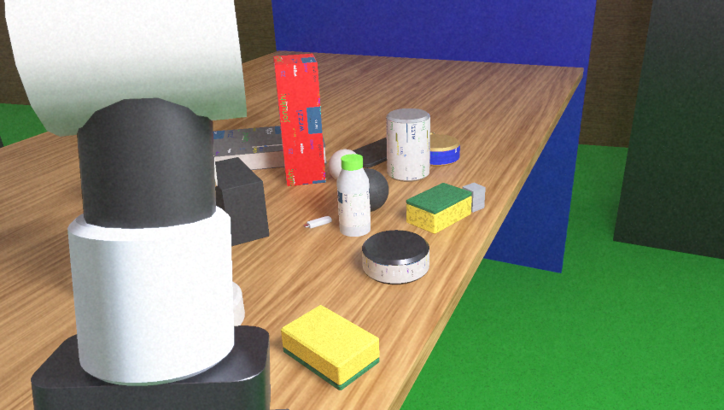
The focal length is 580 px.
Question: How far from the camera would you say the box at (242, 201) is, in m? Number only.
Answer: 0.797

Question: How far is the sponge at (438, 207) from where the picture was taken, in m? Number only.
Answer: 0.816

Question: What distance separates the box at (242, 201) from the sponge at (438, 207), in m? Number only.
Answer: 0.272

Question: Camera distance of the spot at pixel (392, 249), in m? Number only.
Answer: 0.721

